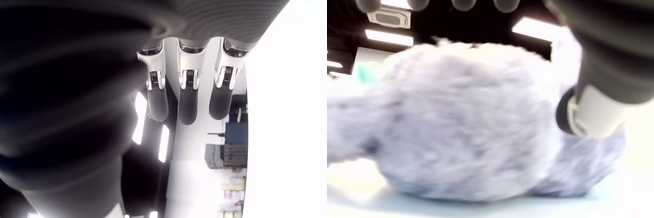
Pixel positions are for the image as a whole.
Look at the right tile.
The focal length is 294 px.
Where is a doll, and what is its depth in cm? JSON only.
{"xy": [468, 119], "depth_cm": 11.6}
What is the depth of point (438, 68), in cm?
12.3
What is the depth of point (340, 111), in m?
0.10
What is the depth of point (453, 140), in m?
0.12
